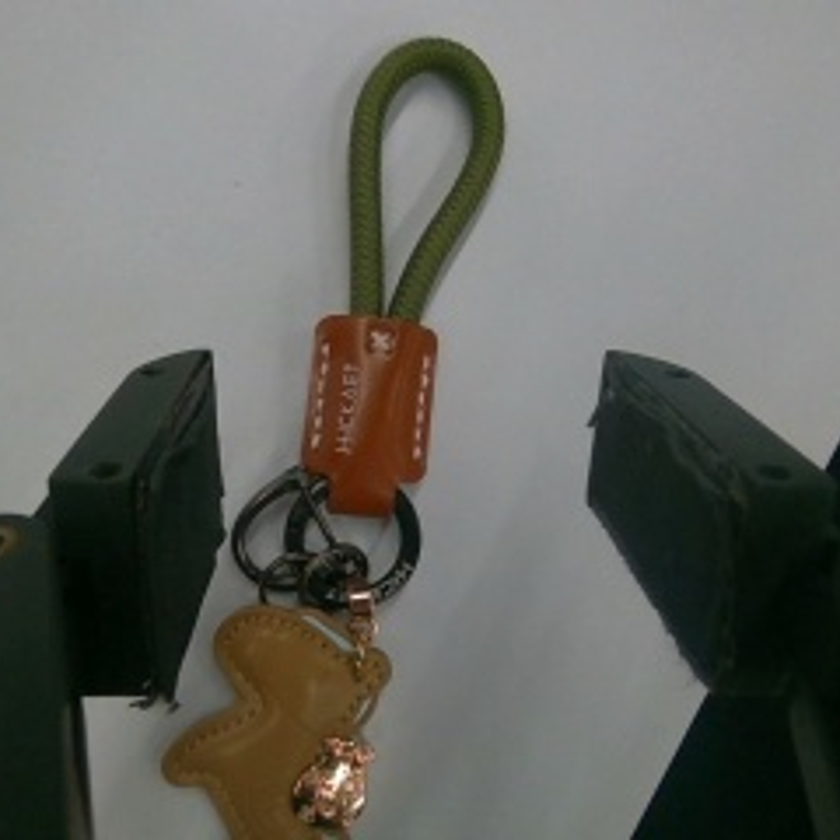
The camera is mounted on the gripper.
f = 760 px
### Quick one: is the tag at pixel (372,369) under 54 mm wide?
yes

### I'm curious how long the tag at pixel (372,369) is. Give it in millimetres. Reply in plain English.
At its longest, the tag at pixel (372,369) measures roughly 39 mm.

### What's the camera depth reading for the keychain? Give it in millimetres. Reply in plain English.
From where the picture was taken, the keychain is about 150 mm away.

